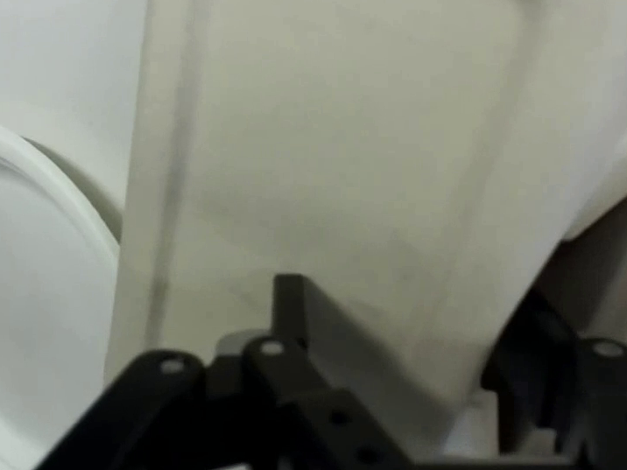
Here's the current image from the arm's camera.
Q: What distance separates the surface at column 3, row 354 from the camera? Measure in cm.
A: Maybe 36.3 cm.
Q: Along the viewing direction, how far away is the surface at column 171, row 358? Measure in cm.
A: Roughly 11.7 cm from the viewpoint.
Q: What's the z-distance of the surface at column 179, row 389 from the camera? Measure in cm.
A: Around 10.9 cm.
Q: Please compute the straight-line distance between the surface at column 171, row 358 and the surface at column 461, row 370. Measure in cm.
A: Best guess: 6.7 cm.
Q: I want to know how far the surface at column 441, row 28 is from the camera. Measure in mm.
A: It's 126 mm away.
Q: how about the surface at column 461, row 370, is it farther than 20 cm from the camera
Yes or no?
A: no
